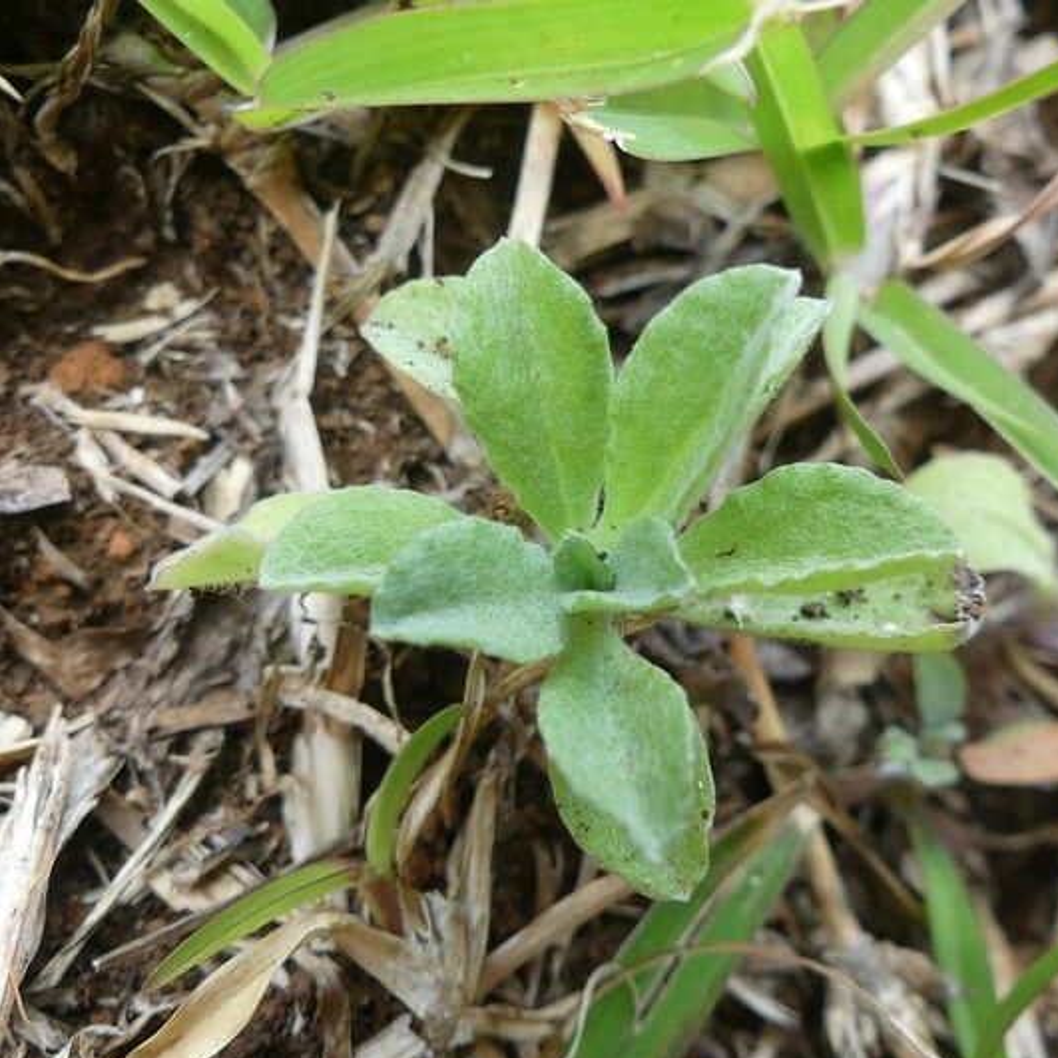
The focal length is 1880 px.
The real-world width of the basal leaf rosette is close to 5.4 centimeters.
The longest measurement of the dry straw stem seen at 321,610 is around 5.4 centimeters.
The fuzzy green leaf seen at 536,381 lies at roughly 14.4 centimeters from the camera.
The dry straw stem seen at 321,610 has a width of 0.5 centimeters.
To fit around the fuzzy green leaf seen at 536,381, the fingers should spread 1.2 centimeters.
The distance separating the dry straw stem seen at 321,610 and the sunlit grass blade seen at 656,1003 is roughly 4.5 centimeters.
